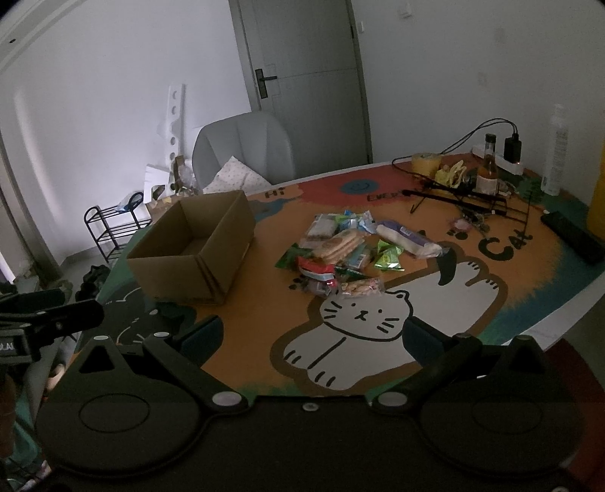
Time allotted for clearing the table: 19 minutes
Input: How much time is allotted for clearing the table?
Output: 19 minutes.
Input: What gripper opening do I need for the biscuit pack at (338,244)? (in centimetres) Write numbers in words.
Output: three centimetres
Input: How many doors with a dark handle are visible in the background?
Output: One door.
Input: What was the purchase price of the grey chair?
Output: The photo does not show what the chair cost, so its price cannot be determined.
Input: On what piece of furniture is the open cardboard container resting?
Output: On the table.
